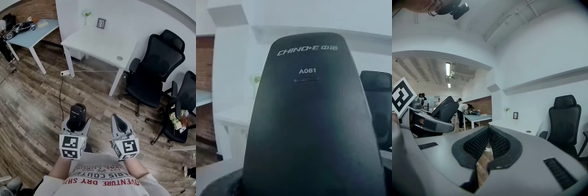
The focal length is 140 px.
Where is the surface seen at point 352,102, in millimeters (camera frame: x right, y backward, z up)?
(35, -78, -3)

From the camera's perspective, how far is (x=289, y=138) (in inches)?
3.03

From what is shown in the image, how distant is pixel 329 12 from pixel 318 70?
116.0cm

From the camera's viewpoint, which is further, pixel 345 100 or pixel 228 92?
pixel 228 92

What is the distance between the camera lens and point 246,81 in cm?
126.9

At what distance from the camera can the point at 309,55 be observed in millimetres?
98

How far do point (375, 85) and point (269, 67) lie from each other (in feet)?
3.915

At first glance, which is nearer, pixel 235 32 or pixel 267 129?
pixel 267 129

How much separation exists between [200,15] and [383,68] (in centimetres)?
207.0

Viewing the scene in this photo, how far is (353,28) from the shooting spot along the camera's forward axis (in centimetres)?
96.9

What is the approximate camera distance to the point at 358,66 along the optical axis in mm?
1161

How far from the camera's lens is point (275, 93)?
0.305 ft

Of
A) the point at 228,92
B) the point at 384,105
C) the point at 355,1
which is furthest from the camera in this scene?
the point at 228,92

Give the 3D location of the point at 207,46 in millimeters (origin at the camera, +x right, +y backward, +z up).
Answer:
(-1049, -1492, 575)

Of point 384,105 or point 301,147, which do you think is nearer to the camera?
point 301,147

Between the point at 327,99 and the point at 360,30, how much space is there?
1159mm

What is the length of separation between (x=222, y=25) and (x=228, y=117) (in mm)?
910

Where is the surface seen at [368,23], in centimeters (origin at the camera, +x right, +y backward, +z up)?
(60.3, -92.5, 62.3)

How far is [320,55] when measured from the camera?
0.096 meters

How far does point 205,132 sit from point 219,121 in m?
1.070

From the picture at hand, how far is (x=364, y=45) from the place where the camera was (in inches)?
43.62

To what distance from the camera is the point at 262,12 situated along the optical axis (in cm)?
111.6

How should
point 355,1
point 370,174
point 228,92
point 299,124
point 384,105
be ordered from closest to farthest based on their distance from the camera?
point 370,174 → point 299,124 → point 355,1 → point 384,105 → point 228,92
